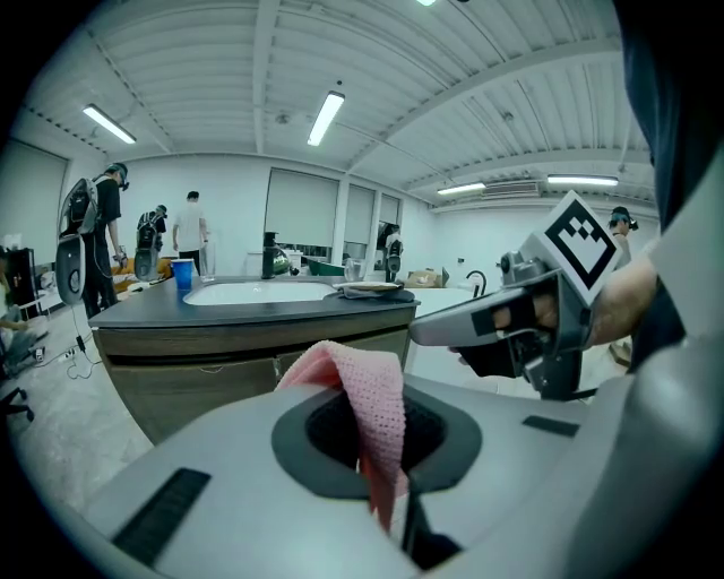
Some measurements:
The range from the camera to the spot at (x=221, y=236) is 9 feet.
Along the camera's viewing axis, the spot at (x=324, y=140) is 8 feet out.
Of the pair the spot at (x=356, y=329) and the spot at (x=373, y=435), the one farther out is the spot at (x=356, y=329).
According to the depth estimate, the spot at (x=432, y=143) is 7 feet from the camera.
